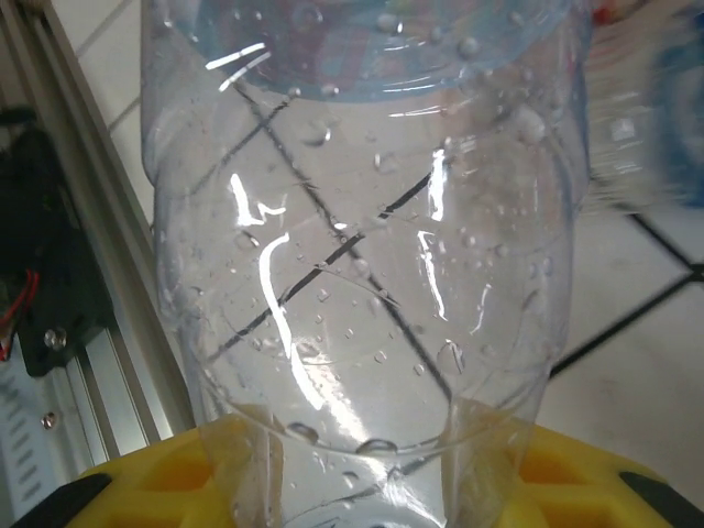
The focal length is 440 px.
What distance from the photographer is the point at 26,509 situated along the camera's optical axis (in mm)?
261

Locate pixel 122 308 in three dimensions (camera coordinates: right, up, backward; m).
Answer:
(-0.142, -0.025, -0.268)

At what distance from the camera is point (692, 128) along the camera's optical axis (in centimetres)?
12.2

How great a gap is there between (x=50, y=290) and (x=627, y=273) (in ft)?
1.069

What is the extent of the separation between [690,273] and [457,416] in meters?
0.130

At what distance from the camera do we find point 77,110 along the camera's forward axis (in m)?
0.339

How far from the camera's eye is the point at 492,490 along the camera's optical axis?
0.060 meters

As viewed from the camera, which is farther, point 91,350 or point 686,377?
point 91,350

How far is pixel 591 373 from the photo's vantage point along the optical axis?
6.37 inches

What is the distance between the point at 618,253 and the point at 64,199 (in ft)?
1.121

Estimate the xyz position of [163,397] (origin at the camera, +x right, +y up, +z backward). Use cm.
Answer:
(-10.3, -7.1, -23.7)

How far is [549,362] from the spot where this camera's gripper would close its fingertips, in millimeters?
105

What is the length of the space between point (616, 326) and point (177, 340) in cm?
21.6

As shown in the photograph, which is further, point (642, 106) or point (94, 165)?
point (94, 165)

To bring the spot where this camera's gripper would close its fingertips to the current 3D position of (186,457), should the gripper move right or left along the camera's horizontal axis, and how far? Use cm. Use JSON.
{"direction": "left", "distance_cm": 2.9}

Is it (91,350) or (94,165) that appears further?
(94,165)

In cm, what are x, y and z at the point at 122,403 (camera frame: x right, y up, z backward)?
(-13.2, -7.8, -24.9)

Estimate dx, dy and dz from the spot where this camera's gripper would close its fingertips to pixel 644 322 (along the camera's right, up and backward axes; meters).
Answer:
(0.106, 0.014, -0.066)

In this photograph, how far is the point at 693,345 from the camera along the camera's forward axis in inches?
5.96

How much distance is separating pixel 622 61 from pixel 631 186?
0.177 feet

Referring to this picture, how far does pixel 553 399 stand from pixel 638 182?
0.300 ft

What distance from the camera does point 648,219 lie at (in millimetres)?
166

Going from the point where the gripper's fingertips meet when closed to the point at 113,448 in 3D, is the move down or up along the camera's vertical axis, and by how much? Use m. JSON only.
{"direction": "down", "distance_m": 0.068}

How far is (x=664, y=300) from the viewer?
15.8cm

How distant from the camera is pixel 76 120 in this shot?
33.6 centimetres

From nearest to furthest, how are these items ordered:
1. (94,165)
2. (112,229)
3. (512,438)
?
1. (512,438)
2. (112,229)
3. (94,165)

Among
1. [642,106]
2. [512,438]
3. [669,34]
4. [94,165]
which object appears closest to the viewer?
[512,438]
